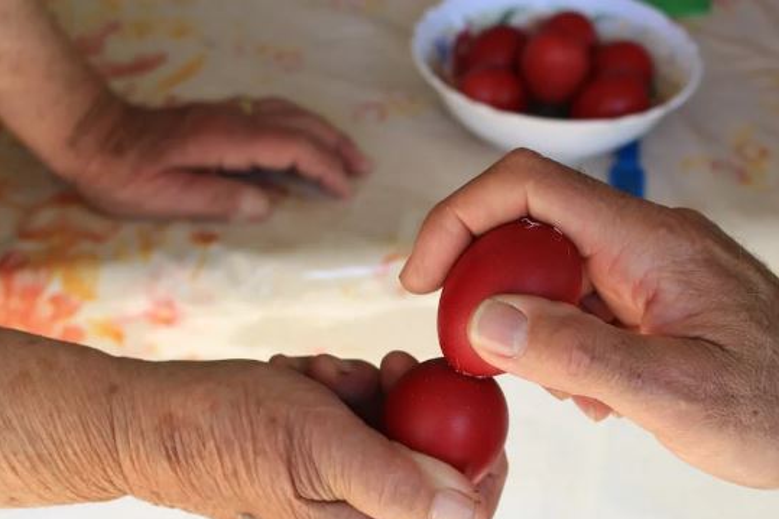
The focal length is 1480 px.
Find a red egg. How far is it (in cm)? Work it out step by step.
Location: (505, 273)
Opposite edges: (440, 337), (564, 234)
Size in pixels = √((564 − 440)² + (337 − 234)²) = 161 px
Real size ≈ 5.0 cm
Depth = focal length × real size ÷ size in pixels = 1480 × 5.0 ÷ 161 = 46.0 cm
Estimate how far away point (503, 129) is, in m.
0.583
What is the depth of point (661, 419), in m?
0.448
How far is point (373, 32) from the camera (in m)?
0.669
